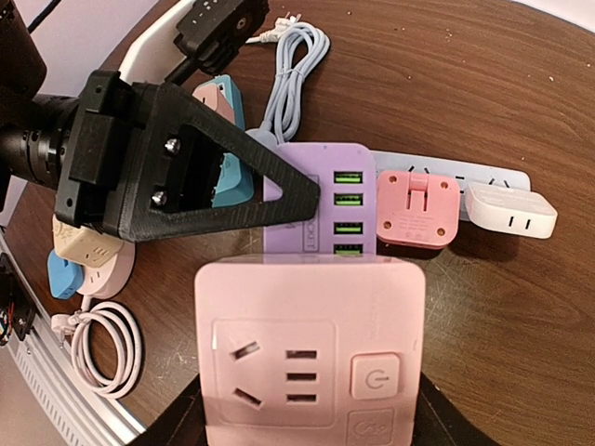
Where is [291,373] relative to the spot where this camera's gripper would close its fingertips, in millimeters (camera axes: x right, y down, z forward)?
(-4, -16, -19)

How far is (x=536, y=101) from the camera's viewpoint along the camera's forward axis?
26.2cm

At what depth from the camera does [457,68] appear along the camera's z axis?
30.0 cm

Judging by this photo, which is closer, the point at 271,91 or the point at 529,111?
the point at 529,111

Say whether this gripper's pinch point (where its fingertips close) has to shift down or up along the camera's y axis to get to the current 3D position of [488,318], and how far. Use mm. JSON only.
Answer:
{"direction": "down", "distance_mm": 24}

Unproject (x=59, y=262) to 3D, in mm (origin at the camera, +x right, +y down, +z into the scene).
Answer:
(-291, 50, 298)

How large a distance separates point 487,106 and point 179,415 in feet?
1.15

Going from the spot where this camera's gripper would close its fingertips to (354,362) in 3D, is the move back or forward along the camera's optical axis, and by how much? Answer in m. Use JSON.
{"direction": "back", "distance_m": 0.020}

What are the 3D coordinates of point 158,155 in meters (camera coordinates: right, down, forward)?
(-0.055, -0.025, 0.112)

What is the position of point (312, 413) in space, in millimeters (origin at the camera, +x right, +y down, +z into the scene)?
(3, 50, 72)

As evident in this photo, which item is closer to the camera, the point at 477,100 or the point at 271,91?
the point at 477,100

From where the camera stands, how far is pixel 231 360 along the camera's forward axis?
2.91 inches

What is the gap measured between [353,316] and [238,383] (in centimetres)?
3.5

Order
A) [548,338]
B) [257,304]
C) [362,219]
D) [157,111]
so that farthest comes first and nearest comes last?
[548,338]
[362,219]
[157,111]
[257,304]

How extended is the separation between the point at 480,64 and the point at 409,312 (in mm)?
350

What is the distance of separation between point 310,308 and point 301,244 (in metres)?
0.06

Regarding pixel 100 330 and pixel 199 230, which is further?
pixel 100 330

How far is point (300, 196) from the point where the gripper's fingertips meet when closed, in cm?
7.2

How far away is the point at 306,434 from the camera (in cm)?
7.1

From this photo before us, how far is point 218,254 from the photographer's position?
296mm

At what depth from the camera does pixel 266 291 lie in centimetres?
7.5

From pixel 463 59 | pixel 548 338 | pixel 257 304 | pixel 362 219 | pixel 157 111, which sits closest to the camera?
pixel 257 304

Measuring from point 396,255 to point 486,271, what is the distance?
80 millimetres

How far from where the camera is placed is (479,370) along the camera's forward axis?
0.20m

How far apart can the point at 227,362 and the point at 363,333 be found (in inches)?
1.40

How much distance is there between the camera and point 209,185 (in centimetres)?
17.0

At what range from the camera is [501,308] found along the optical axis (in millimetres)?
215
